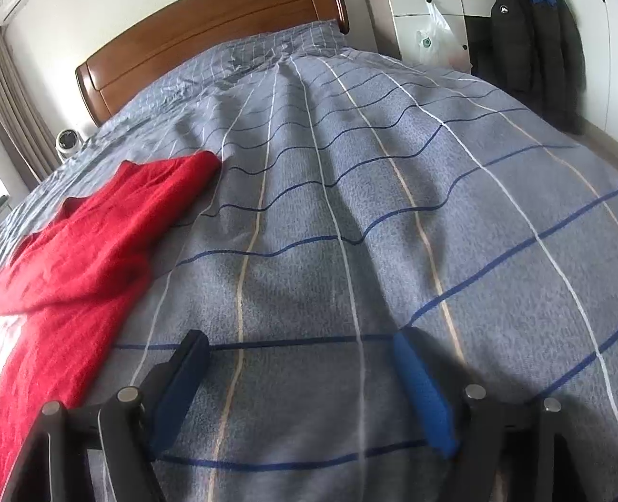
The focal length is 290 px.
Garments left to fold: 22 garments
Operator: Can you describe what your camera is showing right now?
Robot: I see a bed with a checked grey-blue cover, some red fabric lying on its left side, dark clothing hanging in the background, and my gripper's two fingers in the foreground.
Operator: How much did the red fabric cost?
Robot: I can't tell its price from a photo.
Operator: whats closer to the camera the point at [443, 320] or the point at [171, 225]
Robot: point at [443, 320]
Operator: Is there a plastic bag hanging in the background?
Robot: Yes, there is.
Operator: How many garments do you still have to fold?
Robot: 22 garments.
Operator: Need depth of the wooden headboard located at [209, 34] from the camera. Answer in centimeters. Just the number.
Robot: 130.3
